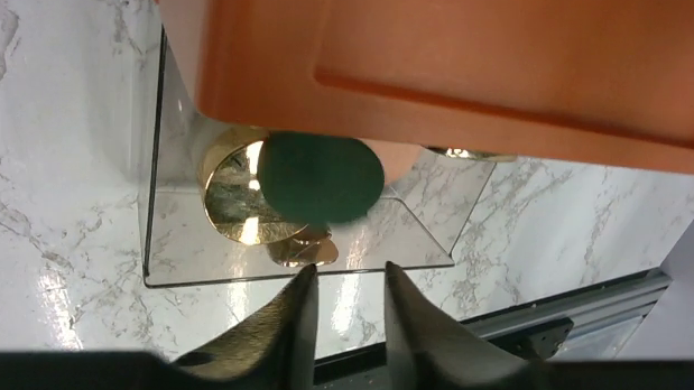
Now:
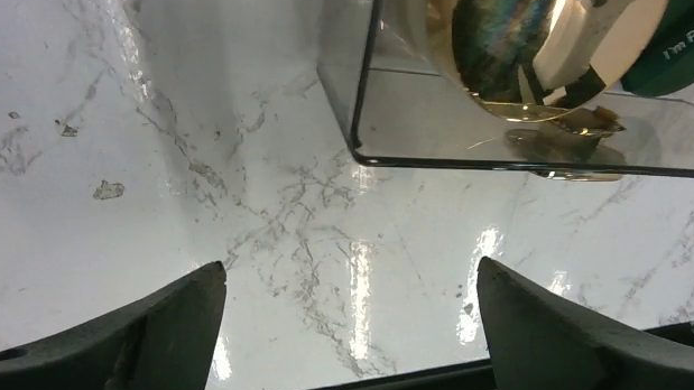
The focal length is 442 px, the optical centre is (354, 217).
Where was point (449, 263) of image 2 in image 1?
[254, 303]
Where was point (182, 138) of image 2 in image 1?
[35, 238]
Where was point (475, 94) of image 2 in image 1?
[226, 234]
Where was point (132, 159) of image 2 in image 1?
out of view
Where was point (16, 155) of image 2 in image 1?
out of view
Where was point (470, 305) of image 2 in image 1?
hidden
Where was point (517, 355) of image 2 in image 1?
on the gripper
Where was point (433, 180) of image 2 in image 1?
[234, 252]
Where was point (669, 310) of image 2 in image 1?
hidden
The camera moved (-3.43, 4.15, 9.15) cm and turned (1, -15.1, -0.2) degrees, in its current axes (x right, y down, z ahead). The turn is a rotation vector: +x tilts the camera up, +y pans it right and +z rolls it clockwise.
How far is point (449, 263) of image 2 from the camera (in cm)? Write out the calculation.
Same point in image 1: (254, 303)
Lens distortion: small
Without the rotation = (254, 303) rotated by (-1, 15.1, 0.2) degrees = (372, 309)
Shift in x = 372 - 449 = -77 px
Pixels from centre = 372 - 354 = 18 px
Depth = (focal length * move right - pixels from centre * move ahead) / shift = (442 * (-3.43) - 18 * 9.15) / (-77) = (-1516.06 - 164.7) / (-77) = -1680.76 / (-77) = 21.8 cm
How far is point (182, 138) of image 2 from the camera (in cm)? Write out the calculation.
Same point in image 1: (35, 238)
Lens distortion: small
Without the rotation = (35, 238) rotated by (-1, 15.1, 0.2) degrees = (187, 242)
Shift in y = 242 - 138 = 104 px
Pixels from centre = 242 - 217 = 25 px
Depth = (focal length * move down - pixels from centre * move ahead) / shift = (442 * 4.15 - 25 * 9.15) / 104 = (1834.3 - 228.75) / 104 = 1605.55 / 104 = 15.4 cm
